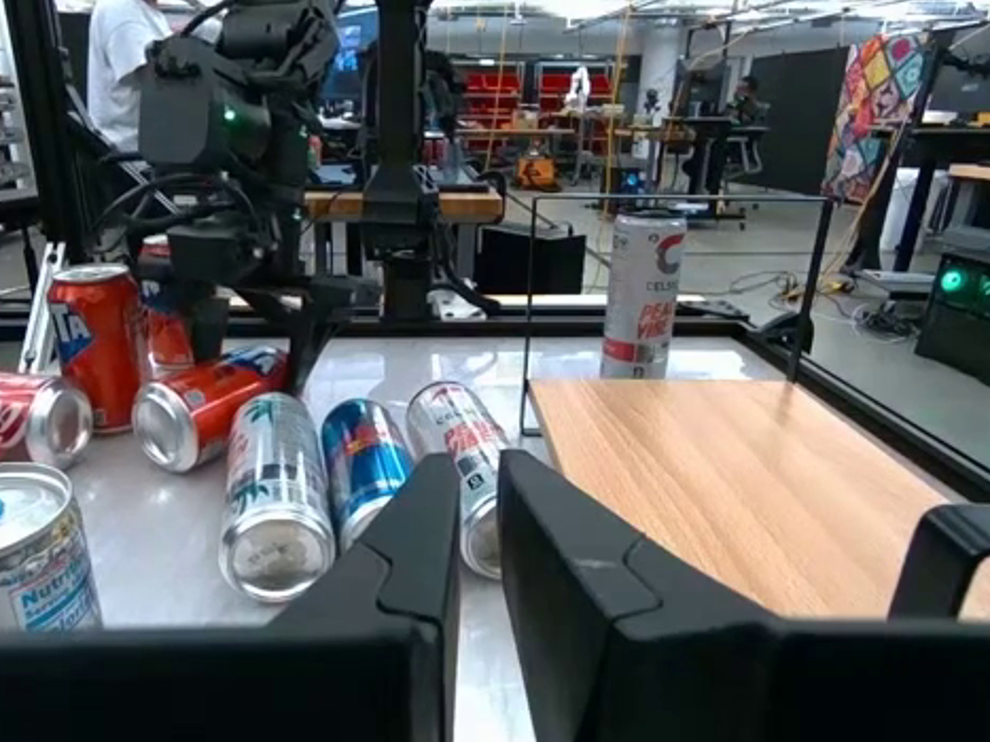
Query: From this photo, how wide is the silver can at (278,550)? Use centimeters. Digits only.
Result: 5.1
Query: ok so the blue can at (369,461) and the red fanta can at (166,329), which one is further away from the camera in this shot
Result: red fanta can
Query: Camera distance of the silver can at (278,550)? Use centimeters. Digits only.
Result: 33.6
